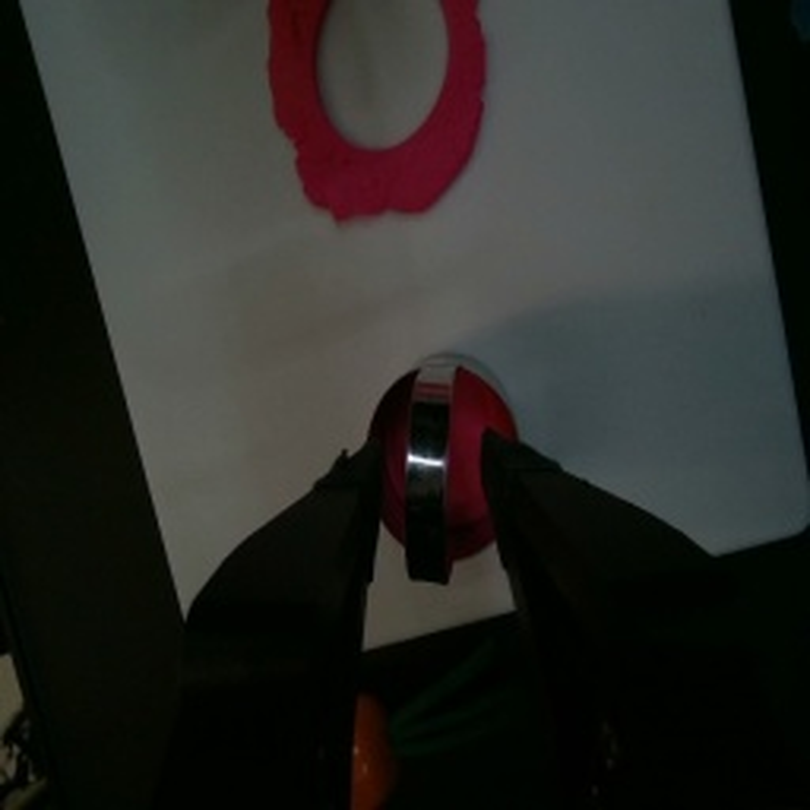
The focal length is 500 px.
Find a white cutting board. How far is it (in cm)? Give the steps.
Location: (599, 248)
Opposite edges: (102, 302), (764, 239)
Apparent size = √((764 − 102)² + (302 − 239)²) = 665 px
Actual size ≈ 27.1 cm
Depth = focal length × actual size ÷ apparent size = 500 × 27.1 ÷ 665 = 20.4 cm
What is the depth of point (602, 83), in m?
0.179
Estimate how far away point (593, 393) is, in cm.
19.2
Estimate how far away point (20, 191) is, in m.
0.227
